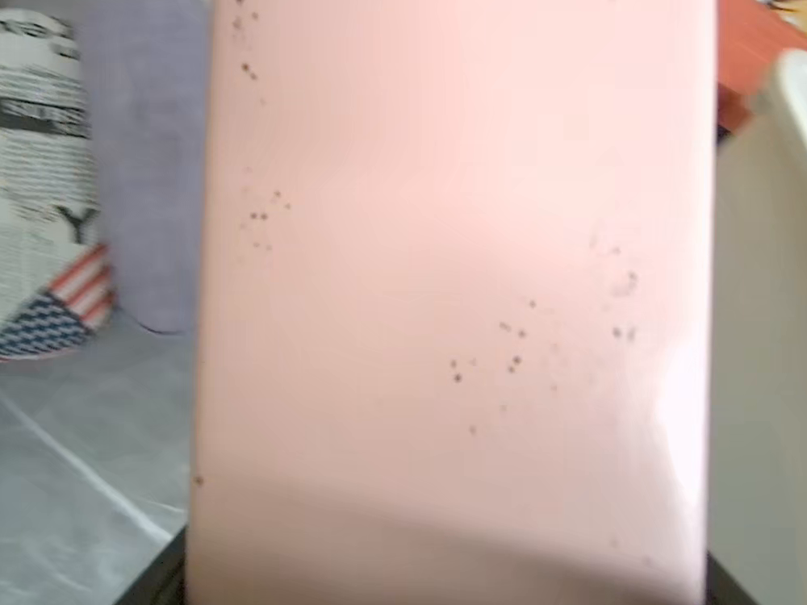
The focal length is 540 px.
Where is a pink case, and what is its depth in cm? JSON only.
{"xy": [453, 461], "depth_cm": 6.5}
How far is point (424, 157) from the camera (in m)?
0.067
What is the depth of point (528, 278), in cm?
6.6
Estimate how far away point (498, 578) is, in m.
0.065
